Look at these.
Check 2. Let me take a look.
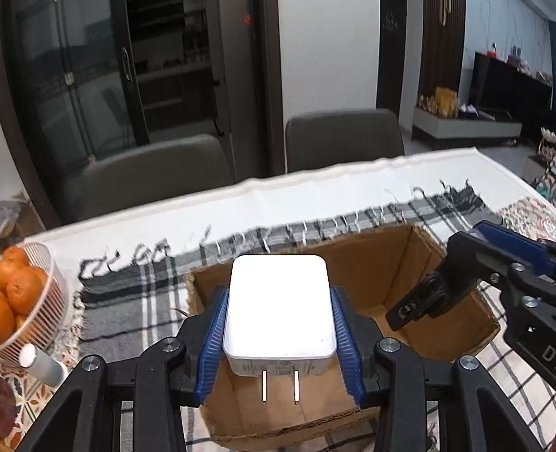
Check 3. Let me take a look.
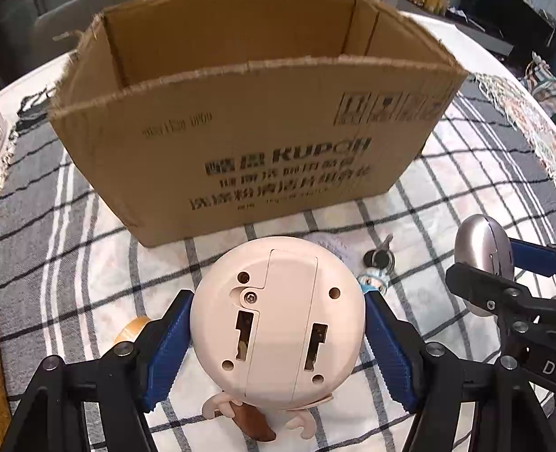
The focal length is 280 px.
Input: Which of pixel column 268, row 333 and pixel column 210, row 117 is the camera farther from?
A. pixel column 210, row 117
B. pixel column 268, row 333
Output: A. pixel column 210, row 117
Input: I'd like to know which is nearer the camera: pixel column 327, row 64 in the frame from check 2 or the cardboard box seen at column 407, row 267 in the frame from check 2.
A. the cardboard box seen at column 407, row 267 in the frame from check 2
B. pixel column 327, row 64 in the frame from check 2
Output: A. the cardboard box seen at column 407, row 267 in the frame from check 2
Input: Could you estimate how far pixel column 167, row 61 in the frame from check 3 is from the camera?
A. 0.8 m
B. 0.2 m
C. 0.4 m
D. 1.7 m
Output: B. 0.2 m
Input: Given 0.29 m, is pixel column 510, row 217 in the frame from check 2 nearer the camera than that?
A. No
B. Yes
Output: A. No
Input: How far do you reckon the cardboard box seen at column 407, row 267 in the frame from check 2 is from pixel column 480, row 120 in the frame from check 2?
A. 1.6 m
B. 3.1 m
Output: B. 3.1 m
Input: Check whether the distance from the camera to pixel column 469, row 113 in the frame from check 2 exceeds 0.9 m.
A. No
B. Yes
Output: B. Yes
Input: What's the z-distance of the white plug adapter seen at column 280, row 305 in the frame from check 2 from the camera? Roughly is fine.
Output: 0.1 m
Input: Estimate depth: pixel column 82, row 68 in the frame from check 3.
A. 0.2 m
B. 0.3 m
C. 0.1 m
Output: C. 0.1 m
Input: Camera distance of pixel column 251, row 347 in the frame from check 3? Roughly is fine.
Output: 0.1 m
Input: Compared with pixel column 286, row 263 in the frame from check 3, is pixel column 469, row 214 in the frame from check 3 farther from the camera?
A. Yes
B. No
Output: A. Yes
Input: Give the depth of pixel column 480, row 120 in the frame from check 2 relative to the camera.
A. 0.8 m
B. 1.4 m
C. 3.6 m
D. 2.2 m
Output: D. 2.2 m
